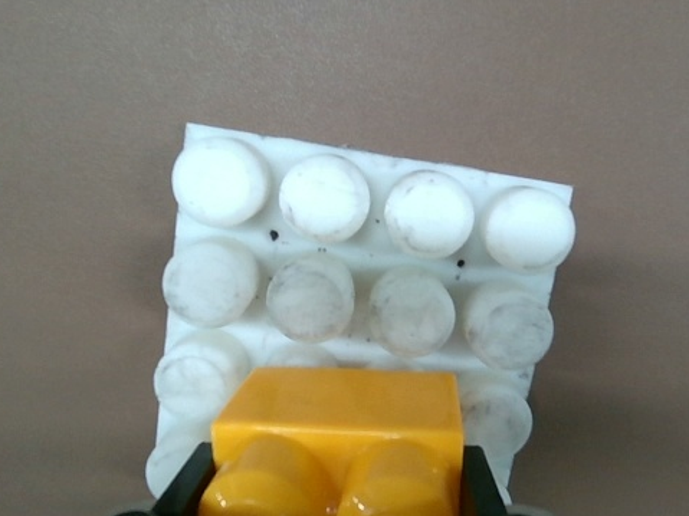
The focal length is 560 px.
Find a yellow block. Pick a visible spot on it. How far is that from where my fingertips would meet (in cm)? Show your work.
Where the fingertips would meet: at (340, 469), depth ≈ 16.4 cm
Yellow block: at (350, 453), depth ≈ 13.2 cm
Forward = object depth - fingertip depth = 13.2 - 16.4 = -3.2 cm
Right of the fingertips ≈ 0.4 cm
Down from the fingertips ≈ -1.6 cm
Total distance = sqrt(forward^2 + right^2 + down^2) = sqrt((-3.2)^2 + 0.4^2 + (-1.6)^2) = 3.6 cm
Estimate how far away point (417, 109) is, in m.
0.183
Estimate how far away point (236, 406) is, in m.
0.143
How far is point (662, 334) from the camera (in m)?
0.199
